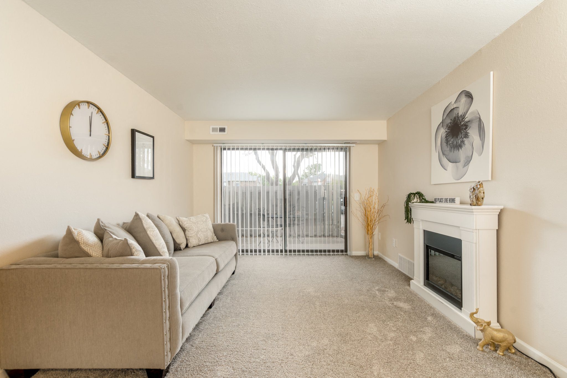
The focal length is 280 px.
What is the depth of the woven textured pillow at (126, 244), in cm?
198.0
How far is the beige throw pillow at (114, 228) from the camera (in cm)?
230.3
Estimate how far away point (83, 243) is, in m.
2.00
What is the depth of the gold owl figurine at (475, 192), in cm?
238.1
